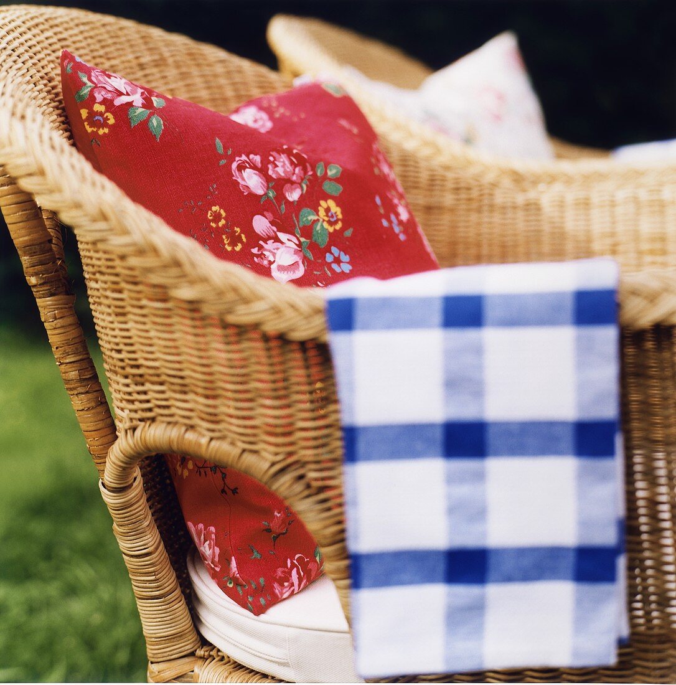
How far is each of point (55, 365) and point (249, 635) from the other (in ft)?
6.11

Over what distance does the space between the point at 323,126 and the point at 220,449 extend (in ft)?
1.71

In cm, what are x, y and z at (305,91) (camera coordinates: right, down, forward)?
(-4, -35, 108)

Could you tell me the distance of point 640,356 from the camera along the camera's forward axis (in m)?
0.62

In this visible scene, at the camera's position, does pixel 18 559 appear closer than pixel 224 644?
No

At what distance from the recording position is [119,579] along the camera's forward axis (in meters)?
1.55

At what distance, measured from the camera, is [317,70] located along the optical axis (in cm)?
156

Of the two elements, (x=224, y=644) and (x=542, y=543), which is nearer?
(x=542, y=543)

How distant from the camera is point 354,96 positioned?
1433mm

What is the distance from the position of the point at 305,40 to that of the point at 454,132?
406 millimetres

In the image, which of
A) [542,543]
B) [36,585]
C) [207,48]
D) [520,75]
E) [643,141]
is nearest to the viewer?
[542,543]

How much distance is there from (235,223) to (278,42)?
1021mm

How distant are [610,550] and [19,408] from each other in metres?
2.01

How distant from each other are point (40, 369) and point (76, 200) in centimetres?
200

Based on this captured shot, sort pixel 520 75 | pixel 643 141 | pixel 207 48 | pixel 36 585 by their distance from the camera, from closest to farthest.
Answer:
pixel 207 48, pixel 36 585, pixel 520 75, pixel 643 141

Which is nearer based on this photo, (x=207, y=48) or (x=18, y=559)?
(x=207, y=48)

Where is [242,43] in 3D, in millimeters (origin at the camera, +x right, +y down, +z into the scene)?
(-346, -1081, 2777)

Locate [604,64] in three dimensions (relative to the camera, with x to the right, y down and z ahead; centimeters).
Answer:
(104, -108, 299)

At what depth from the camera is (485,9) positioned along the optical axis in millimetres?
2895

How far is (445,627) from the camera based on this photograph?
63 centimetres

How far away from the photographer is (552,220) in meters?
1.25

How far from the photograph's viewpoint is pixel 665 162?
130cm

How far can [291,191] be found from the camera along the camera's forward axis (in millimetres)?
885
